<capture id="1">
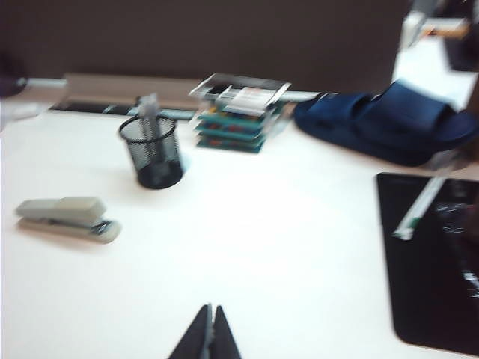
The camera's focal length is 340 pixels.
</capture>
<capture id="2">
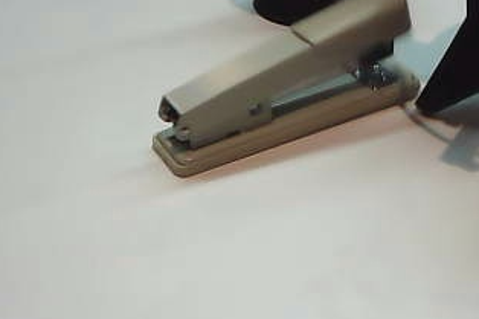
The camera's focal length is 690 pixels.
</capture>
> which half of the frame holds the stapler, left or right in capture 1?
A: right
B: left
B: left
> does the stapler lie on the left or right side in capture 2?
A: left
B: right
B: right
